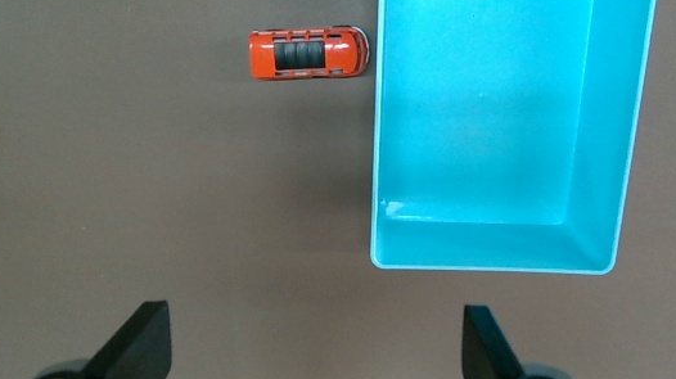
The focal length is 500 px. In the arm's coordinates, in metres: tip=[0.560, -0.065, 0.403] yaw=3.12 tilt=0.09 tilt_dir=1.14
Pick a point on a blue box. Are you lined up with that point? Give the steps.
Blue box: at (514, 31)
Spot straight below the gripper: (353, 119)
Error right in the image: about 0.174 m
Error up in the image: about 0.094 m
Image right, in the arm's axes = (cos(yaw), sin(yaw)) = (cos(3.12), sin(3.12)) = (-1.000, 0.022)
Image up, in the arm's axes = (-sin(yaw), cos(yaw)) = (-0.022, -1.000)
Move = error right * image right + error up * image up = 0.174 * (-1.000, 0.022) + 0.094 * (-0.022, -1.000) = (-0.176, -0.090) m
Target = tip + move = (0.560, -0.065) + (-0.176, -0.090) = (0.384, -0.155) m
Length of the move = sqrt((-0.176)^2 + (-0.090)^2) = 0.198 m
Lined up (within 0.02 m)? 0.198 >= 0.02, so no
